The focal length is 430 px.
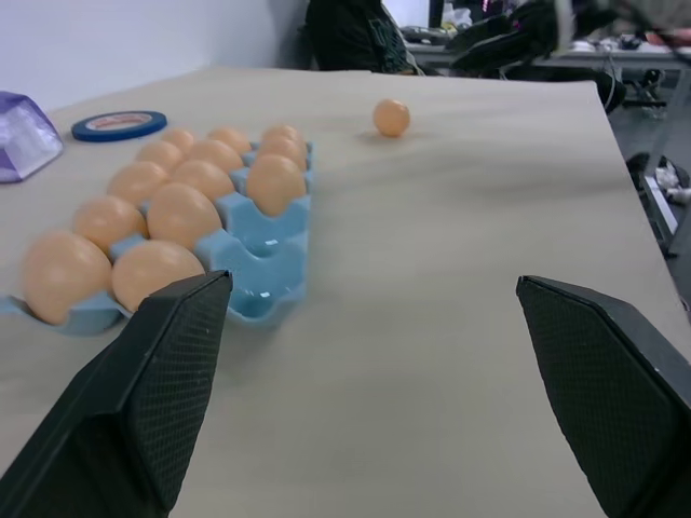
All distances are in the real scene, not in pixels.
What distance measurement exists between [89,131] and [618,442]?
0.59 meters

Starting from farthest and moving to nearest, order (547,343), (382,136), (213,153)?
(382,136) → (213,153) → (547,343)

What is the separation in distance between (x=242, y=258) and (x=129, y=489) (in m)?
0.15

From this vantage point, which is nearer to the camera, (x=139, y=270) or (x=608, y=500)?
(x=608, y=500)

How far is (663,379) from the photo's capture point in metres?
0.06

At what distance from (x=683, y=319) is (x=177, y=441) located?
0.25m

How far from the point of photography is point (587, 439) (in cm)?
7.4

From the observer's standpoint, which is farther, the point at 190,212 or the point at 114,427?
the point at 190,212

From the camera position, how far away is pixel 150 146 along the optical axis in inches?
11.84

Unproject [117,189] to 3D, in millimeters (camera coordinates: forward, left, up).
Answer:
(253, 136, 43)

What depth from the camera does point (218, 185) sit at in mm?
257

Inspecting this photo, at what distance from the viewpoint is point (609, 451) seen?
0.223ft

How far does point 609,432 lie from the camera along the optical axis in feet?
0.22

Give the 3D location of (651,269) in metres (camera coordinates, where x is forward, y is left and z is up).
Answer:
(0.257, -0.188, -0.005)

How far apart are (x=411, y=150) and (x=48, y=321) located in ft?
1.18

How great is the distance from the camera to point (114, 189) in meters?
0.25

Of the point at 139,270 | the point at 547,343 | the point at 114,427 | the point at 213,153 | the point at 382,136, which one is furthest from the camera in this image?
the point at 382,136

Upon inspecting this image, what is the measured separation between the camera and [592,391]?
0.07m

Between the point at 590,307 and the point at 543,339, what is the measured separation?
1.9 cm

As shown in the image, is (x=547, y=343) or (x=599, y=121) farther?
(x=599, y=121)

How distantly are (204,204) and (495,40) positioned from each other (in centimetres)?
29.3

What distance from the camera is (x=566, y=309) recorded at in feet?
0.27

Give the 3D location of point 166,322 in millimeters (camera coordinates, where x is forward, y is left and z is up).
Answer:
(70, 29, -10)
